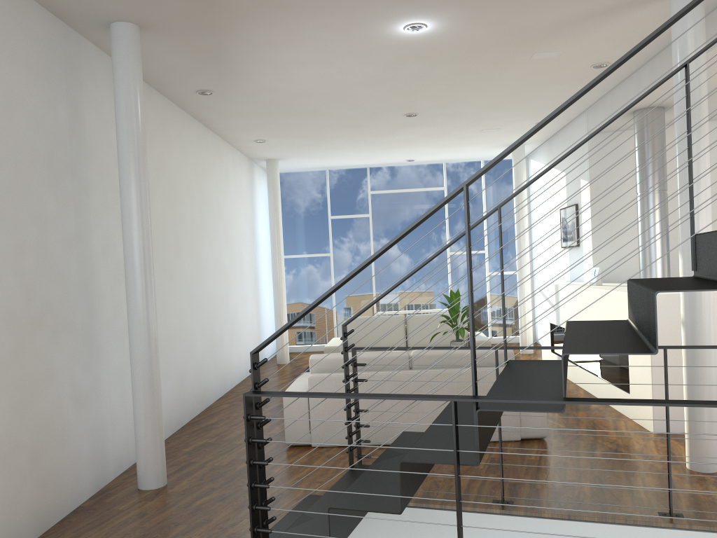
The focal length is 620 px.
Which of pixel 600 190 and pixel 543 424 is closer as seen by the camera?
pixel 543 424

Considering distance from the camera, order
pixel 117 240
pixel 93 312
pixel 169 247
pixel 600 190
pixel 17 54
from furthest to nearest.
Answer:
pixel 600 190 > pixel 169 247 > pixel 117 240 > pixel 93 312 > pixel 17 54

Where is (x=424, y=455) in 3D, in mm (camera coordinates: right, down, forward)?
(208, 536, 1954)

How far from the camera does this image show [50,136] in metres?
2.95

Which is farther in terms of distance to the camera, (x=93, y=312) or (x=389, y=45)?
(x=389, y=45)

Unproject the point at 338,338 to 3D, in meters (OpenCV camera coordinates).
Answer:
(-0.21, 0.57, 6.61)

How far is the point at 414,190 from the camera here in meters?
8.18

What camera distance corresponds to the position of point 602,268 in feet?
18.6

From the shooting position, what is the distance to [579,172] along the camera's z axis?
19.5ft

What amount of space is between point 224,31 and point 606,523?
3.05 meters

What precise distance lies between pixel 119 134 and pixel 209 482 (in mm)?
1870

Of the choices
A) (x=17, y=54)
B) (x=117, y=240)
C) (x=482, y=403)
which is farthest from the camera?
(x=117, y=240)

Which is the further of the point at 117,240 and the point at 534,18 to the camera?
the point at 117,240

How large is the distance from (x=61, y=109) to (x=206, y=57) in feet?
3.29

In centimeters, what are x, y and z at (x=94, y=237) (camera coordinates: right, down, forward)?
(-142, -26, 334)

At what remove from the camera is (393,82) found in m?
4.43

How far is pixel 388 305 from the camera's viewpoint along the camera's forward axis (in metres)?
8.27

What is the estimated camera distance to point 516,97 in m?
5.01

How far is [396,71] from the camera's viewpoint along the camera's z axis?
13.8 feet

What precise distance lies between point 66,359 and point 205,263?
7.72ft

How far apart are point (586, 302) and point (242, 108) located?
315 cm

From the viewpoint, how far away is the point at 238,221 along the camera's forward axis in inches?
256

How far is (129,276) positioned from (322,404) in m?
1.38
